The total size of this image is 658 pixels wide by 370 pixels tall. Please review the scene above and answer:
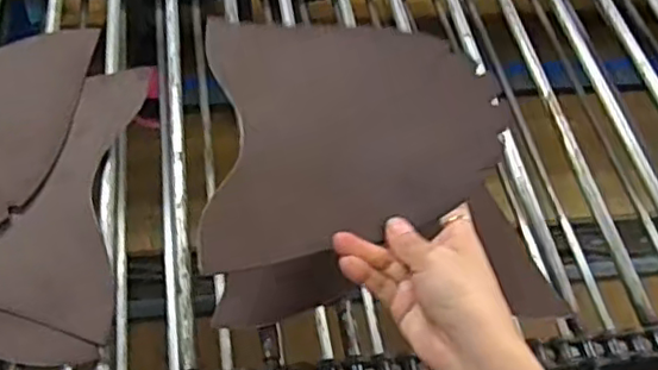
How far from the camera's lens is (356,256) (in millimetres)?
474

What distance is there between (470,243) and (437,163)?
6.5cm

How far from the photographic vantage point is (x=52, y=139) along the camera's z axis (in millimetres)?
591

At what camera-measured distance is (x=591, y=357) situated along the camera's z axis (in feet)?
1.79

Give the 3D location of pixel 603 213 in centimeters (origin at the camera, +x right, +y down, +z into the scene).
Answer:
(22.4, 2.2, 61.2)

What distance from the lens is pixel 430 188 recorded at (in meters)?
0.51

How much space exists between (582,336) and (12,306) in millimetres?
410

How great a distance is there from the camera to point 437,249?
0.45m

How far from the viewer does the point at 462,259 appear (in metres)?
0.45

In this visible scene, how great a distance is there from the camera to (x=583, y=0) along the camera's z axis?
78.1cm

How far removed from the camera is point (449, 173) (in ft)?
1.66

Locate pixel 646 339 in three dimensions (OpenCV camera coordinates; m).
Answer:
(0.233, 0.113, 0.557)

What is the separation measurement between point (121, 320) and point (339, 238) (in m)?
0.45

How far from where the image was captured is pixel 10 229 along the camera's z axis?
537 mm

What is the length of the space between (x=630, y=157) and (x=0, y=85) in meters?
0.56

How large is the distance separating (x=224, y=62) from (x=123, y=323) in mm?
402

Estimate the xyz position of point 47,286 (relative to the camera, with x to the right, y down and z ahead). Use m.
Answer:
(-0.202, 0.072, 0.518)
